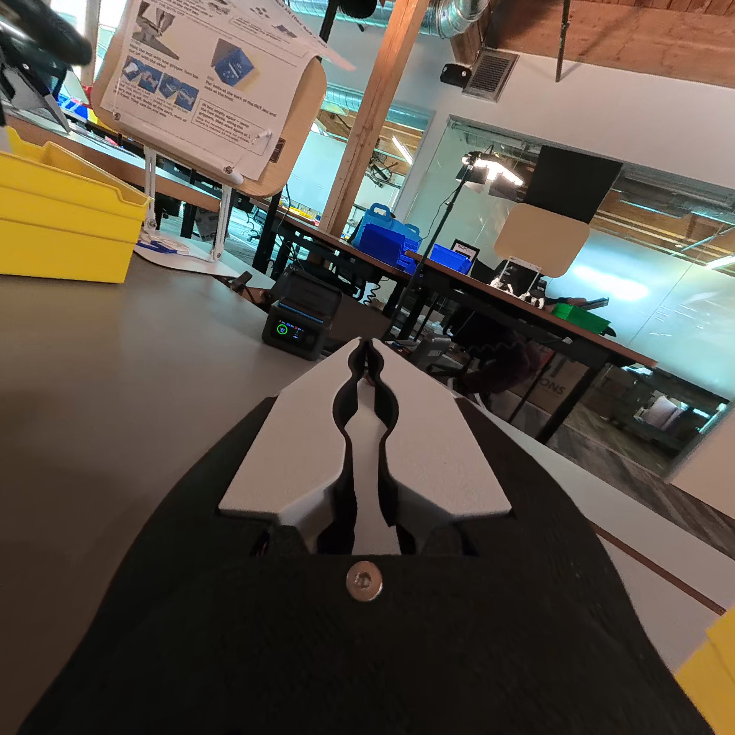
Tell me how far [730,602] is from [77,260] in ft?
2.42

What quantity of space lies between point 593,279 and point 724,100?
155.0 cm

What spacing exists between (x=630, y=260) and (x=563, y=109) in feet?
5.24

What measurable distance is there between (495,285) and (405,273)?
53.9 centimetres

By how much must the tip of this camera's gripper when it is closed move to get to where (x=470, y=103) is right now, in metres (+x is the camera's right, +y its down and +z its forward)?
(1.112, -2.841, 3.181)

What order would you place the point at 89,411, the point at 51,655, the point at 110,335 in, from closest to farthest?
the point at 51,655
the point at 89,411
the point at 110,335

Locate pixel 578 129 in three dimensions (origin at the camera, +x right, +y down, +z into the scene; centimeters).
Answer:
(202.3, -228.0, 296.0)

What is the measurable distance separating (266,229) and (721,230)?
3867 millimetres

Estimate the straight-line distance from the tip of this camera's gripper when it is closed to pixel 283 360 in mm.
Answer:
234

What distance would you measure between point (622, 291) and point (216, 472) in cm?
395.3

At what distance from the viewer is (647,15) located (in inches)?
101.89

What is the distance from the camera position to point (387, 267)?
1.72m

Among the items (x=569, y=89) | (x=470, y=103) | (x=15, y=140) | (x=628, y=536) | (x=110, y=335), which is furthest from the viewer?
(x=470, y=103)

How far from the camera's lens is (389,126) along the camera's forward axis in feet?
14.19

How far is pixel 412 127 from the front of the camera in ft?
12.85

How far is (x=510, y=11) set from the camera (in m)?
3.02

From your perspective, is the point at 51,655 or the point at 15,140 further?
the point at 15,140

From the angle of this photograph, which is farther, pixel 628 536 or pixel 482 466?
pixel 628 536

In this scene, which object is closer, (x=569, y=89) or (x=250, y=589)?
(x=250, y=589)

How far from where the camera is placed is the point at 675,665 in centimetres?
20.7

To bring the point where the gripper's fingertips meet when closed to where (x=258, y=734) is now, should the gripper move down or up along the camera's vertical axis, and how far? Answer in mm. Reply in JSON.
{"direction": "down", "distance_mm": 57}

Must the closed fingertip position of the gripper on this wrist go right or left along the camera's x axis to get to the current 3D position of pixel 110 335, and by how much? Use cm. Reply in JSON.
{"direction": "left", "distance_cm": 22.3}

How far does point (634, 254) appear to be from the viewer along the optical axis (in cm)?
293.8

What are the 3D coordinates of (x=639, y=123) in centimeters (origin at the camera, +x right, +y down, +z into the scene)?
(243.4, -218.4, 275.6)

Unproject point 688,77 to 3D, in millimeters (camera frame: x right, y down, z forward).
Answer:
(2652, -2393, 2545)

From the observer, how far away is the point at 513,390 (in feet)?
12.09

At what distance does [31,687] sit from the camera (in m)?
0.10
